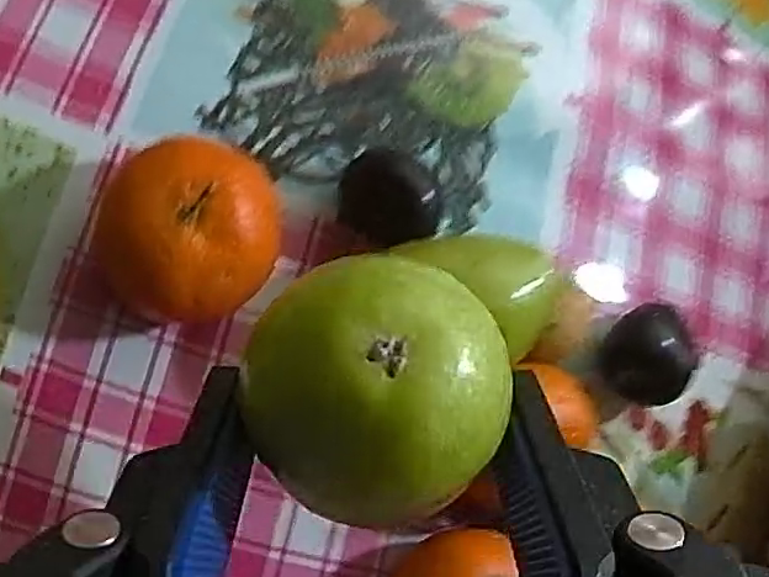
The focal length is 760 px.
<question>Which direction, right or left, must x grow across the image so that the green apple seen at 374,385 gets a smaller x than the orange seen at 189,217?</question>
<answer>left</answer>
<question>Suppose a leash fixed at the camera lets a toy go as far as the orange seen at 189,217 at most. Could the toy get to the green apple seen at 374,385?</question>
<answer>yes</answer>
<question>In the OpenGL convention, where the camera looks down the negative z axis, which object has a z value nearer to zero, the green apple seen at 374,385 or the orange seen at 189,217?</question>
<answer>the green apple</answer>
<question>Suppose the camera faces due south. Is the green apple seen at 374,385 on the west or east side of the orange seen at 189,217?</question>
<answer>west</answer>
